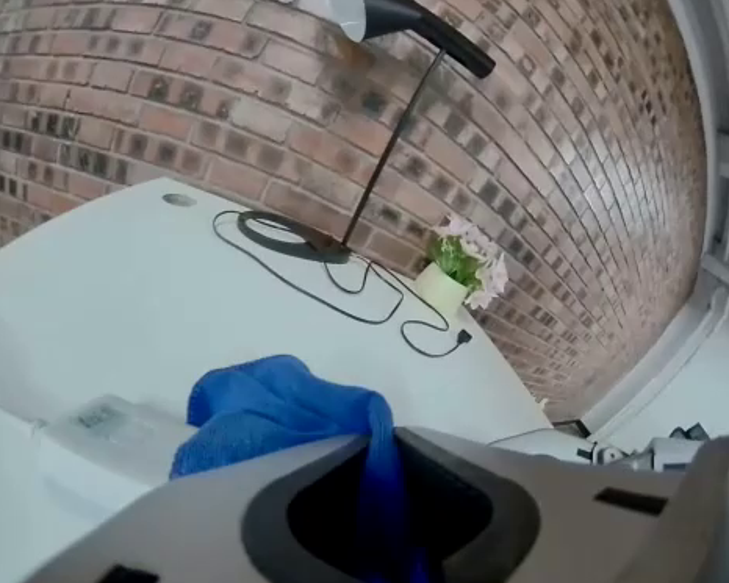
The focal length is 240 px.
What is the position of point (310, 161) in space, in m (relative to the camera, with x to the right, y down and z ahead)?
(-0.106, -0.253, 0.429)

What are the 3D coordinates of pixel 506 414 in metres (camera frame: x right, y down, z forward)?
(0.211, 0.184, 0.289)

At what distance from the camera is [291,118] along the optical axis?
381 mm

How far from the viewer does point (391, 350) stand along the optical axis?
292 mm

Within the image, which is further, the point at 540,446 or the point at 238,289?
the point at 238,289

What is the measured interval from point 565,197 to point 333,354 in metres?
0.765

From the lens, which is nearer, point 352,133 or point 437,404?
point 437,404

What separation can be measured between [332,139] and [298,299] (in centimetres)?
32.7

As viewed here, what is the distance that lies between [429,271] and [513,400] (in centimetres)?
32.1

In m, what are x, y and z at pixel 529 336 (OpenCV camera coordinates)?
(0.691, 0.183, 0.846)

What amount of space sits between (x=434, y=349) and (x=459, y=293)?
0.185 m

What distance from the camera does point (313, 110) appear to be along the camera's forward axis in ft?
1.246

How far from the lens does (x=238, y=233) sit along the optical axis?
340 mm

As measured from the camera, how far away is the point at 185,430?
11.6 centimetres

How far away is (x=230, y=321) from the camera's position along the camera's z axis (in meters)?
0.203

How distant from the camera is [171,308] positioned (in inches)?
6.91

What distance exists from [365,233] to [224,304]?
36.7cm

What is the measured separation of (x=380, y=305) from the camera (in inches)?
15.14

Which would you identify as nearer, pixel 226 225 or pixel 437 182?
pixel 226 225

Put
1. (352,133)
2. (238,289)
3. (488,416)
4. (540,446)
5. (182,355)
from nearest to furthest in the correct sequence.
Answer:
(540,446) → (182,355) → (238,289) → (488,416) → (352,133)

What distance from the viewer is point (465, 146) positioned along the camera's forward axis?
44.8 cm

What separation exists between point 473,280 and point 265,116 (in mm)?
517

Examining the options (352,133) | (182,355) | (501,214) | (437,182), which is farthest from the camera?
(501,214)
